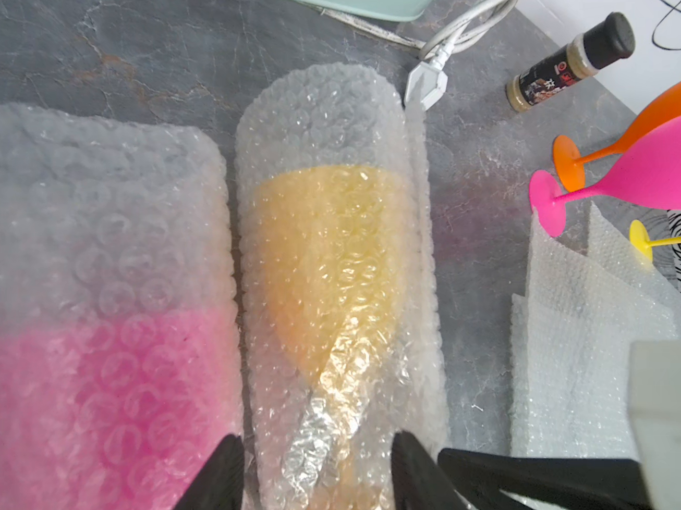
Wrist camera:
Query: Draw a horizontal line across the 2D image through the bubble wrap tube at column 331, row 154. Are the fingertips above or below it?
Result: Below
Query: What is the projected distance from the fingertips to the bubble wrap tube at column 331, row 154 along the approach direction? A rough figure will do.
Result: 10 centimetres
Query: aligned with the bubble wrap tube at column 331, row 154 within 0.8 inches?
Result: No
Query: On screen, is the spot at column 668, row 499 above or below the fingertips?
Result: Below
